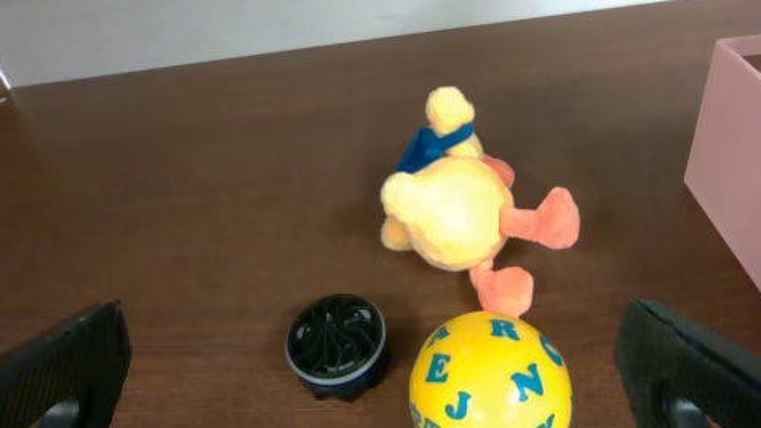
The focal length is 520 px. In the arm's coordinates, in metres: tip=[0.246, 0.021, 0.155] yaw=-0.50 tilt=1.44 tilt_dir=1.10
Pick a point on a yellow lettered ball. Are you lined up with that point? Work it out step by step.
Yellow lettered ball: at (490, 377)
Where the gripper would land if lowered vertically: below the picture
Offset right in the picture ≈ 0.028 m
Offset up in the picture ≈ 0.059 m
Picture right, in the arm's axes = (cos(yaw), sin(yaw)) = (cos(-0.50), sin(-0.50)) = (0.878, -0.479)
Picture up, in the arm's axes = (-sin(yaw), cos(yaw)) = (0.479, 0.878)
Move = offset right × picture right + offset up × picture up = 0.028 × (0.878, -0.479) + 0.059 × (0.479, 0.878) = (0.053, 0.038) m
Goal = tip + move = (0.246, 0.021) + (0.053, 0.038) = (0.299, 0.059) m
Distance to move = √(0.053² + 0.038²) = 0.065 m
Lined up (within 0.02 m)? 0.065 ≥ 0.02, so no
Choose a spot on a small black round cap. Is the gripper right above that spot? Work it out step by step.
Small black round cap: at (336, 352)
Where the gripper would land if lowered vertically: below the picture
Offset right in the picture ≈ -0.042 m
Offset up in the picture ≈ 0.096 m
Picture right, in the arm's axes = (cos(yaw), sin(yaw)) = (cos(-0.50), sin(-0.50)) = (0.878, -0.479)
Picture up, in the arm's axes = (-sin(yaw), cos(yaw)) = (0.479, 0.878)
Move = offset right × picture right + offset up × picture up = -0.042 × (0.878, -0.479) + 0.096 × (0.479, 0.878) = (0.009, 0.104) m
Goal = tip + move = (0.246, 0.021) + (0.009, 0.104) = (0.255, 0.125) m
Distance to move = √(0.009² + 0.104²) = 0.104 m
Lined up (within 0.02 m)? 0.104 ≥ 0.02, so no
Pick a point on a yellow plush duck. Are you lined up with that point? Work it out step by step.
Yellow plush duck: at (454, 217)
Where the gripper would land if lowered vertically: below the picture
Offset right in the picture ≈ 0.025 m
Offset up in the picture ≈ 0.154 m
Picture right, in the arm's axes = (cos(yaw), sin(yaw)) = (cos(-0.50), sin(-0.50)) = (0.878, -0.479)
Picture up, in the arm's axes = (-sin(yaw), cos(yaw)) = (0.479, 0.878)
Move = offset right × picture right + offset up × picture up = 0.025 × (0.878, -0.479) + 0.154 × (0.479, 0.878) = (0.096, 0.123) m
Goal = tip + move = (0.246, 0.021) + (0.096, 0.123) = (0.342, 0.144) m
Distance to move = √(0.096² + 0.123²) = 0.156 m
Lined up (within 0.02 m)? 0.156 ≥ 0.02, so no
